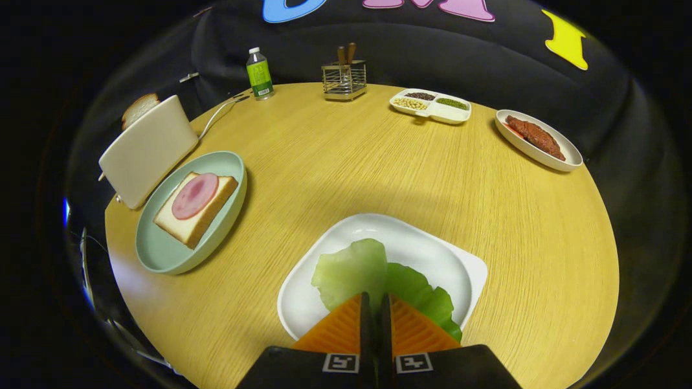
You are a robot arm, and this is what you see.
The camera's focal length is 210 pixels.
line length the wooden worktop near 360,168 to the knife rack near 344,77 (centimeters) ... 29.7
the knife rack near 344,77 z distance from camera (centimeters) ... 40.1
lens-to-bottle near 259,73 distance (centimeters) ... 48.1
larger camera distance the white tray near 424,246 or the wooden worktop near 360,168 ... wooden worktop
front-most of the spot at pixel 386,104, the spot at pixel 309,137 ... spot at pixel 309,137
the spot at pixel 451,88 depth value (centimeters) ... 48.2
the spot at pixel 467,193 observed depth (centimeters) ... 20.9
